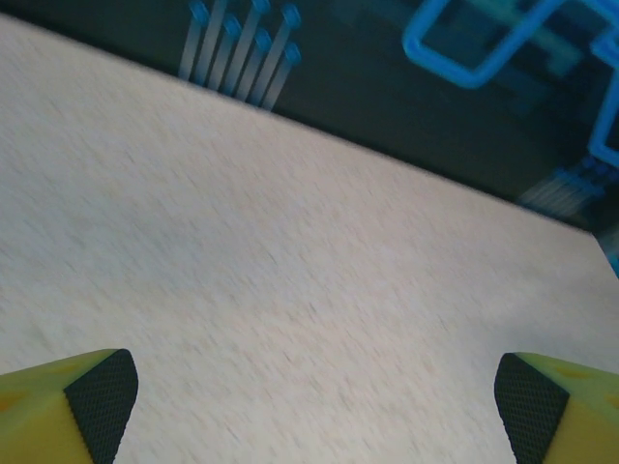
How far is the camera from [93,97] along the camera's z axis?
15.26 inches

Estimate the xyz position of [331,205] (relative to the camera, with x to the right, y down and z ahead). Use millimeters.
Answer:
(27, -32, 462)

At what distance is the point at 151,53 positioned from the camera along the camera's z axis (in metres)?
0.44

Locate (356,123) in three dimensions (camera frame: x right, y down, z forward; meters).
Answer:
(0.067, -0.154, 0.535)

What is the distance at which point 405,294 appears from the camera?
43.9 centimetres

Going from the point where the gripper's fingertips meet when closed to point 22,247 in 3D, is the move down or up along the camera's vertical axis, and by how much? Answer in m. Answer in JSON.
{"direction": "up", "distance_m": 0.022}

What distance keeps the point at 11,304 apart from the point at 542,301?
637 millimetres

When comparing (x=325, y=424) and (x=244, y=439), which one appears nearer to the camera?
(x=244, y=439)

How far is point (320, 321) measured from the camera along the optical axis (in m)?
0.37

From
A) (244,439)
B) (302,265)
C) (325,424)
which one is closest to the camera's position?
(244,439)

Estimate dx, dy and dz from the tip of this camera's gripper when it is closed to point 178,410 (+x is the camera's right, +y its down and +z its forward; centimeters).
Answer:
(-9.7, 9.6, 17.9)

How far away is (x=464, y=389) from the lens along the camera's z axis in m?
0.40

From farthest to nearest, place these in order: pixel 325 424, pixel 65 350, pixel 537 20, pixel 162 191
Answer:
pixel 537 20 > pixel 162 191 > pixel 325 424 > pixel 65 350

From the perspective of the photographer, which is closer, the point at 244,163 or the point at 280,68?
the point at 244,163

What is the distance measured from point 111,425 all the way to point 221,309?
248 mm

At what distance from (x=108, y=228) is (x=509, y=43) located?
1.605ft

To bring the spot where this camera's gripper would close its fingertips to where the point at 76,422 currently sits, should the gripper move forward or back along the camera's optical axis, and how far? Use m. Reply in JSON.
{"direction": "back", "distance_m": 0.022}

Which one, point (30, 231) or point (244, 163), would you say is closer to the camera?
point (30, 231)

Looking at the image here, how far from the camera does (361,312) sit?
1.297 ft

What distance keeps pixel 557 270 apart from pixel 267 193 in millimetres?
523

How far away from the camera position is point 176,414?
27.0 cm

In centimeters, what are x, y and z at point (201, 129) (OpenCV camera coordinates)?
(-12.4, -11.8, 43.3)

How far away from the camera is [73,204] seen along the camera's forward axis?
0.32 metres

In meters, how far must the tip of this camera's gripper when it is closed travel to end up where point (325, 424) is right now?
0.26

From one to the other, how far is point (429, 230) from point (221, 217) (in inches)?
11.66

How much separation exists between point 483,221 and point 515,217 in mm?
102

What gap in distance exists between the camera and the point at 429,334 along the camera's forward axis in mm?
422
